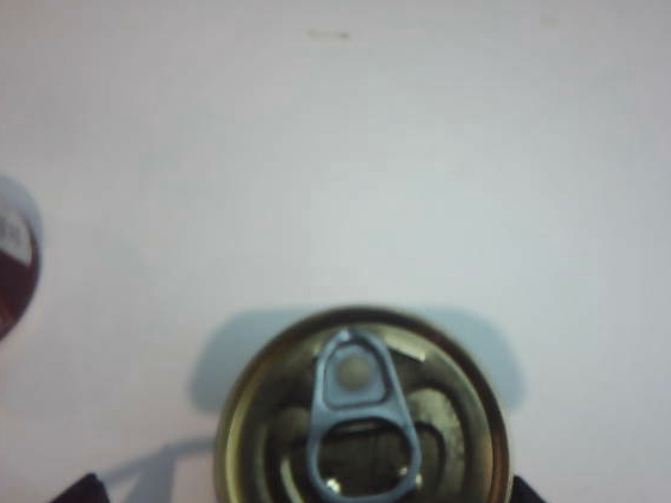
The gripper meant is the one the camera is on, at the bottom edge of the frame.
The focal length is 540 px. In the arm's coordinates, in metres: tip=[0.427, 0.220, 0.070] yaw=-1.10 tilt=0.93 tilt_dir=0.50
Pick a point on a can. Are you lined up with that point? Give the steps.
Can: at (361, 449)
Spot straight below the gripper: (308, 495)
Error right in the picture ≈ 0.010 m
Error up in the picture ≈ 0.008 m
Picture right, in the arm's axes = (cos(yaw), sin(yaw)) = (cos(-1.10), sin(-1.10)) = (0.454, -0.891)
Picture up, in the arm's axes = (-sin(yaw), cos(yaw)) = (0.891, 0.454)
Move = error right * picture right + error up * picture up = 0.010 * (0.454, -0.891) + 0.008 * (0.891, 0.454) = (0.012, -0.005) m
Goal = tip + move = (0.427, 0.220) + (0.012, -0.005) = (0.439, 0.215) m
Distance to move = sqrt(0.012^2 + (-0.005)^2) = 0.013 m
Lined up (within 0.02 m)? 0.013 < 0.02, so yes
